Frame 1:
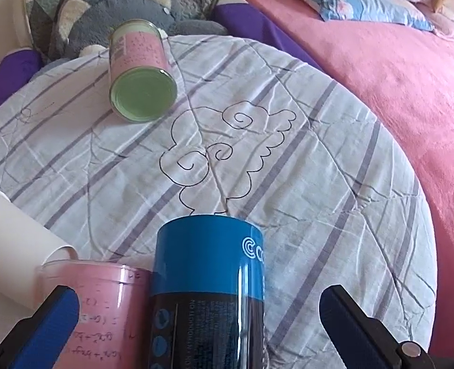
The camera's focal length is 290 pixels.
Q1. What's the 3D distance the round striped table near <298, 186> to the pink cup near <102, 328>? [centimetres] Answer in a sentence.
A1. It's about 18.2 cm.

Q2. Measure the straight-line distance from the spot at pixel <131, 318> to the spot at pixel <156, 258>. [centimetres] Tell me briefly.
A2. Around 3.7 cm, point to point.

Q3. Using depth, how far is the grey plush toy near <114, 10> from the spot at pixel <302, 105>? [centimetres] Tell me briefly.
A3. Roughly 72.8 cm in a straight line.

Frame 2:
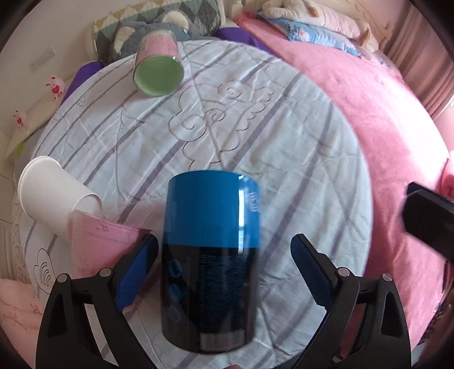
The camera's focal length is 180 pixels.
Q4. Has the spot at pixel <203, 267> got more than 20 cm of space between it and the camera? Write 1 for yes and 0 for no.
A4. 0

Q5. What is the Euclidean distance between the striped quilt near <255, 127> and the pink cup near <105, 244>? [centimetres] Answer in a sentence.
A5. My estimate is 17.8 cm.

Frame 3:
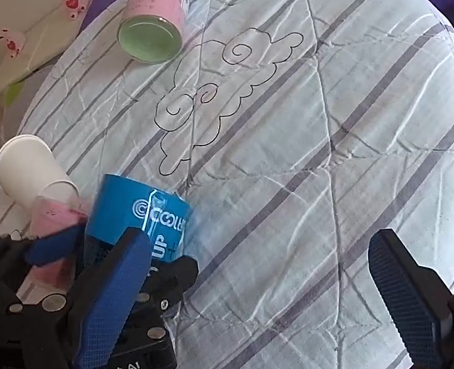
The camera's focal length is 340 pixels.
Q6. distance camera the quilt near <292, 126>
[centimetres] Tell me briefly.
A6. Close to 23.5 cm.

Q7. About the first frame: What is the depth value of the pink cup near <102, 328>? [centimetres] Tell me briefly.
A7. Estimated at 12.4 cm.

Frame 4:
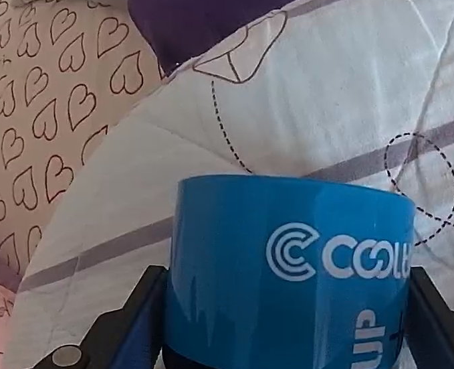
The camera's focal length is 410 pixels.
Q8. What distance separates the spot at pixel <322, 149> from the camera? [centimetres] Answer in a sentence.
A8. Its depth is about 14.2 cm.

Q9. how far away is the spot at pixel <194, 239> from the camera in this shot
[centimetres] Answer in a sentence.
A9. It's 9.3 cm away.

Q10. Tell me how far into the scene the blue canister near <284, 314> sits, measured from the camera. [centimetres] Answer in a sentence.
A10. It's about 8.0 cm away.

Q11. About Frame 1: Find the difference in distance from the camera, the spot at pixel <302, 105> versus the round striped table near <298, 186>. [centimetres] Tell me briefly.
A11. Around 6.5 cm, I think.

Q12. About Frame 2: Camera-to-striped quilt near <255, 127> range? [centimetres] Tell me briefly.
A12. About 18.4 cm from the camera.

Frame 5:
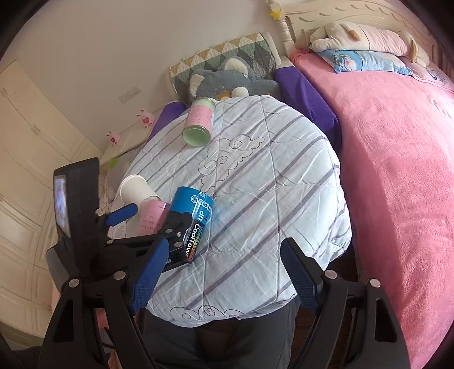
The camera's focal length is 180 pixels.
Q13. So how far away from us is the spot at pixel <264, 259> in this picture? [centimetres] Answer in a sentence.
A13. Its depth is about 22.1 cm.

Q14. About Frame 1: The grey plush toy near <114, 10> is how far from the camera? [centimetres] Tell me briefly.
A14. Depth: 71.4 cm.

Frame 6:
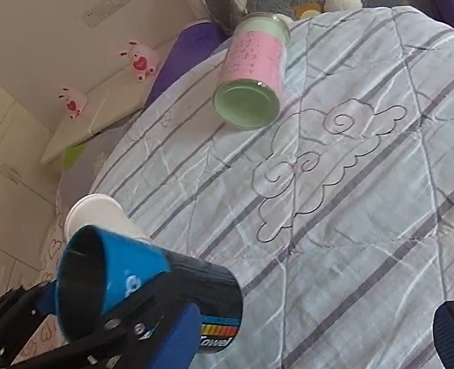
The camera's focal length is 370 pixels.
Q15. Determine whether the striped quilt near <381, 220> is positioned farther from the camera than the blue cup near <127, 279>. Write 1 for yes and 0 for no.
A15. 1

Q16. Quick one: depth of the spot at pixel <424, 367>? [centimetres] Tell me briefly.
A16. About 16.5 cm.

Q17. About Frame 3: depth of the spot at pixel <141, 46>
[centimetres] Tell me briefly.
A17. About 32.5 cm from the camera.

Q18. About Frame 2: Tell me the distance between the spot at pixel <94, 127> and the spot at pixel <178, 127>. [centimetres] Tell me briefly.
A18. approx 13.3 cm

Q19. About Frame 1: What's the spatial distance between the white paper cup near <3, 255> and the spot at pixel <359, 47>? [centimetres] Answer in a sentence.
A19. That's roughly 89.8 cm.

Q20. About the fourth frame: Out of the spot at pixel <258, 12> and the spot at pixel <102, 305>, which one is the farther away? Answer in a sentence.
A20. The spot at pixel <258, 12> is the farther one.

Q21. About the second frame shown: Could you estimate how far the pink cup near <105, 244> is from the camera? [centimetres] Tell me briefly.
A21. 8.7 cm.

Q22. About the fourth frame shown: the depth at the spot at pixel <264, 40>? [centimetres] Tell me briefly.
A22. Roughly 16.0 cm from the viewpoint.

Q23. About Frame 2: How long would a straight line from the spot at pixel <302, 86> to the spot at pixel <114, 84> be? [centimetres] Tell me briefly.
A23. Estimated: 31.5 cm.

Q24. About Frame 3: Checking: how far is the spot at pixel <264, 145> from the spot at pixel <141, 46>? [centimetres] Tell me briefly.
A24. Approximately 18.2 cm.

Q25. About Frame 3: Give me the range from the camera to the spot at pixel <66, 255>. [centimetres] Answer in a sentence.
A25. That's 22.7 cm.

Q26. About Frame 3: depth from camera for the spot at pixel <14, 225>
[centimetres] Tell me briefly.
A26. 36.8 cm, roughly.

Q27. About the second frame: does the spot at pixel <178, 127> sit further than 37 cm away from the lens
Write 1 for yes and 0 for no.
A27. 0

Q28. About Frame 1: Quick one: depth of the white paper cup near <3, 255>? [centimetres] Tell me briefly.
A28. 14.3 cm, roughly.

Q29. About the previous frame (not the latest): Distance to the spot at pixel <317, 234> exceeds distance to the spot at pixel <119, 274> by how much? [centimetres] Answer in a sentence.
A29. The gap is 14.4 cm.

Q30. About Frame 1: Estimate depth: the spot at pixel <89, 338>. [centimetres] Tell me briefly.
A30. Around 11.9 cm.

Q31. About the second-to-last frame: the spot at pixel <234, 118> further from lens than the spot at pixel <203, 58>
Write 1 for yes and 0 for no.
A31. 0

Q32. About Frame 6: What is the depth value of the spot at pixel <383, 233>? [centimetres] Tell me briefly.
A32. 22.9 cm from the camera.

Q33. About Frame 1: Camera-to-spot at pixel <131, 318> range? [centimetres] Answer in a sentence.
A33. I'd say 13.6 cm.

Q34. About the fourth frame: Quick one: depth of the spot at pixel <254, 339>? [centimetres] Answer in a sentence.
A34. I'd estimate 8.0 cm.

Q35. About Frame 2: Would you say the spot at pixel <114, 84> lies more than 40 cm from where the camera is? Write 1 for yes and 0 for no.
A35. 0

